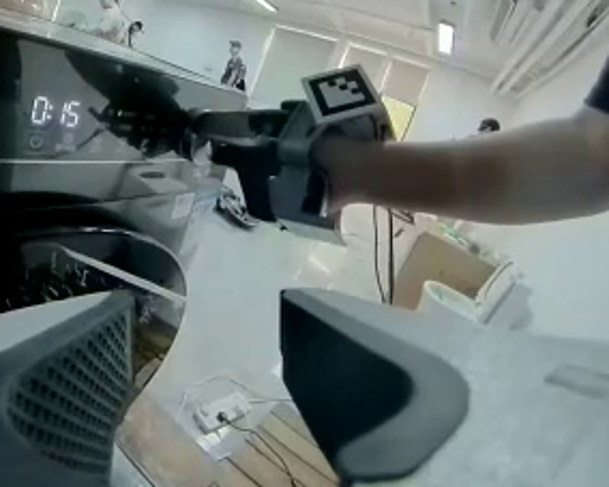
Along the camera's viewing axis, the small lit display near <56, 112> is 17.5 centimeters out.
The real-world distance between the surface at <483, 301> and the small lit display near <56, 112> is approximately 255.8 centimeters.
From the lens, the surface at <327, 273> is about 287.5 centimeters away.
The surface at <97, 119> has a depth from the camera of 21.1 centimeters.
In this photo, of the surface at <209, 264> and the surface at <507, 164>, the one closer to the camera is the surface at <507, 164>.
